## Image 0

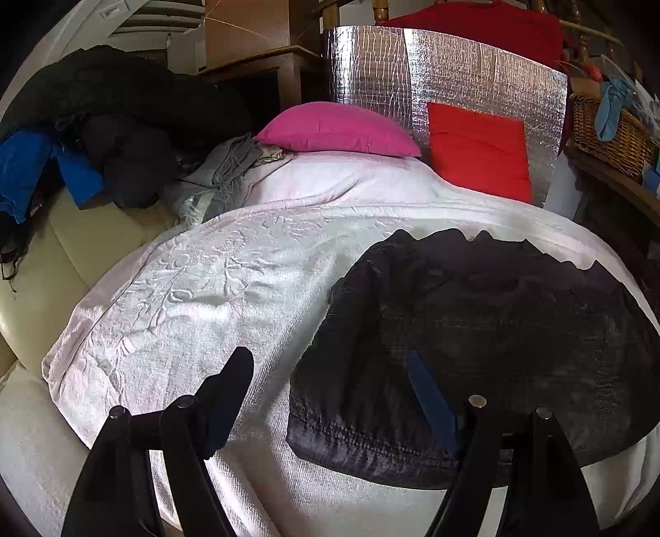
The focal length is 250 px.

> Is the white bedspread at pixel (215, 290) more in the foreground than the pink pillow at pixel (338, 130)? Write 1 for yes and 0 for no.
1
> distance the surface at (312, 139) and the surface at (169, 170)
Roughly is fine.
~33 centimeters
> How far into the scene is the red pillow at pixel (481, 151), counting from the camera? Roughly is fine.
~65 centimeters
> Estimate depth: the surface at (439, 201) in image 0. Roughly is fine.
~53 centimeters
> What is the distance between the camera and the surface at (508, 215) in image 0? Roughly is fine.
~49 centimeters
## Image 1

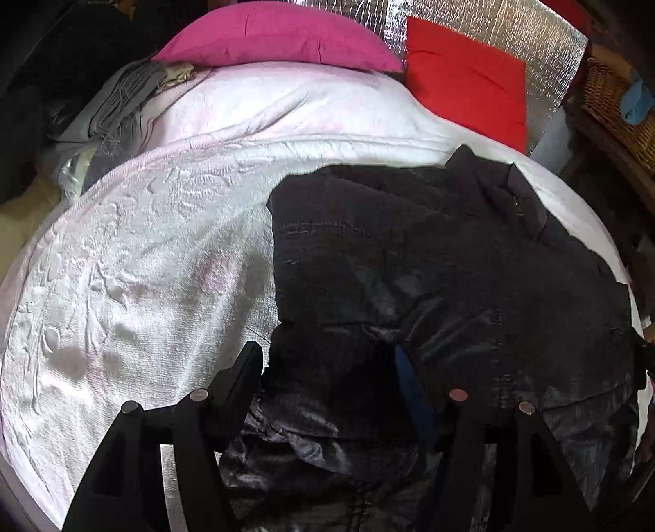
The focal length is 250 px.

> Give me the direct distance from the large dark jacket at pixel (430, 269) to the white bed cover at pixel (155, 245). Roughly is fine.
~25 centimeters
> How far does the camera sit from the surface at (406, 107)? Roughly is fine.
~34 centimeters
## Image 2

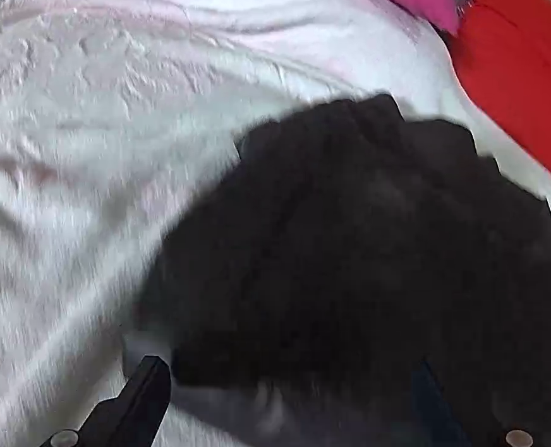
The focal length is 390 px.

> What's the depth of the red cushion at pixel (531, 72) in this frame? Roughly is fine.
~59 centimeters
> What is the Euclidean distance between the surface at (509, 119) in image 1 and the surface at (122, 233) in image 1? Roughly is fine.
~84 centimeters
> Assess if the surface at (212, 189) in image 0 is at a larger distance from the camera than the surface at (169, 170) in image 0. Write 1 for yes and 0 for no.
1
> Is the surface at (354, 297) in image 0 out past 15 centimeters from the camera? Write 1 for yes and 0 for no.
1
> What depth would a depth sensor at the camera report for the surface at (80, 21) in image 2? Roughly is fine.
~31 centimeters
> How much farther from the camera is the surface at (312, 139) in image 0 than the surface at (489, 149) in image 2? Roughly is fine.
7 centimeters
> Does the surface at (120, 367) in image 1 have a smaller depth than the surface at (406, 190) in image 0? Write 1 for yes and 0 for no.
1
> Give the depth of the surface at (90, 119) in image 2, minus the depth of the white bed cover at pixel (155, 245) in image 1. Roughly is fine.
4 centimeters
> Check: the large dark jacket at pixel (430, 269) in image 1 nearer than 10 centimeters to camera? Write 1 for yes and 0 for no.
0
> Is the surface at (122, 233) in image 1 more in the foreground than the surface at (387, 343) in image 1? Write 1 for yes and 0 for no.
0
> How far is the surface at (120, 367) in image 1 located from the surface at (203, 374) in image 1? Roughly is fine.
~8 centimeters
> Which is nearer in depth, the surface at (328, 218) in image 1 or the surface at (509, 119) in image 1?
the surface at (328, 218) in image 1
